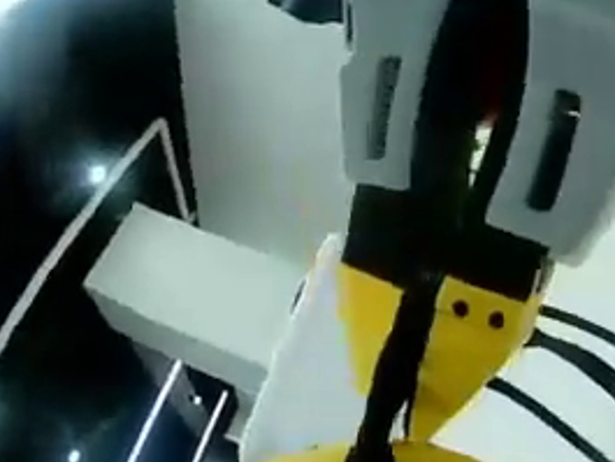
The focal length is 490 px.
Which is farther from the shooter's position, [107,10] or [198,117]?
[198,117]

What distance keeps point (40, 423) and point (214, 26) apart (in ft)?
10.547

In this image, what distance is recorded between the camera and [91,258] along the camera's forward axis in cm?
342.7

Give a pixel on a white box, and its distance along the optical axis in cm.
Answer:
[182,291], 312.9 cm

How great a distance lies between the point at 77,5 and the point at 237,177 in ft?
7.051

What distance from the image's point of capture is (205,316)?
303.4cm

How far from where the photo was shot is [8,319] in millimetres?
2535

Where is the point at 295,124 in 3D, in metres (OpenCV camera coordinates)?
(-0.090, -0.755, 3.429)

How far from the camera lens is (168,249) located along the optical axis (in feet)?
10.854

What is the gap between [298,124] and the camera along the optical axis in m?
3.420

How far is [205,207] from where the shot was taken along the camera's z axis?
484.7 cm

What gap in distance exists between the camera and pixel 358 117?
12.1cm

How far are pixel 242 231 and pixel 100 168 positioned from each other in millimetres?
1932

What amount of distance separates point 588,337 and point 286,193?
3842mm

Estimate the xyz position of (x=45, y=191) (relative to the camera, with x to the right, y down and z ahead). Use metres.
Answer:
(-1.644, -0.219, 2.732)

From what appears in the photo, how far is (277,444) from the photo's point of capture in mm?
650

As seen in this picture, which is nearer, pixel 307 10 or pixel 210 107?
pixel 307 10

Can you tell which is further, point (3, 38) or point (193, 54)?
point (193, 54)
